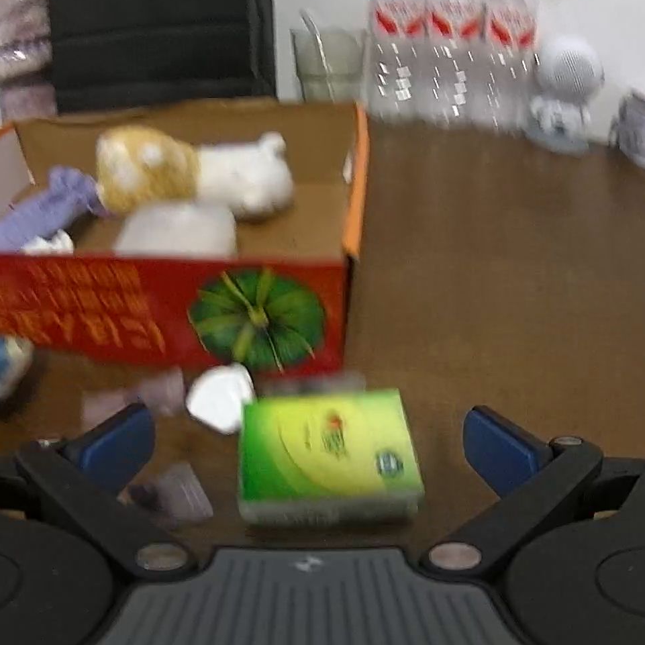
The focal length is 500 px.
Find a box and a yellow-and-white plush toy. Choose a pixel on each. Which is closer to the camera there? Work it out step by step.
Box: pixel (318, 460), depth ≈ 17.6 cm
Yellow-and-white plush toy: pixel (143, 164), depth ≈ 29.7 cm
Comparison: 17.6 < 29.7
Closer to the camera: box
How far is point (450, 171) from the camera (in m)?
0.45
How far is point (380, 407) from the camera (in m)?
0.19
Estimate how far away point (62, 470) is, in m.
0.07
